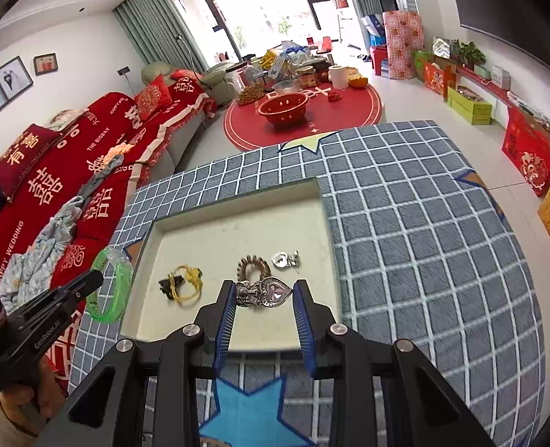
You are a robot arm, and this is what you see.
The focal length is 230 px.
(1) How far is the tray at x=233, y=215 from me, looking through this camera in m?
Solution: I'd say 0.347 m.
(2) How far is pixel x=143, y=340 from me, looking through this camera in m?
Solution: I'd say 0.253 m.
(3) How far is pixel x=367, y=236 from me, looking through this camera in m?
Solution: I'd say 0.257 m.
